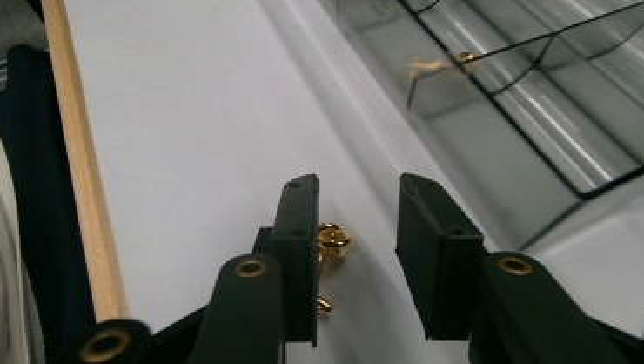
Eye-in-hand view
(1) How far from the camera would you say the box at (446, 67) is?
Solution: Roughly 10.5 centimeters.
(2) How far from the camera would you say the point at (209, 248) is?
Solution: Roughly 12.2 centimeters.
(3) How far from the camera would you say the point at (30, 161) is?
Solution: Roughly 21.6 centimeters.
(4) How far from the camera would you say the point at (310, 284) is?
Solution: Roughly 6.8 centimeters.
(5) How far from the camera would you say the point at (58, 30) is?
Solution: Roughly 18.6 centimeters.
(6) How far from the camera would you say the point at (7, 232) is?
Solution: Roughly 19.6 centimeters.
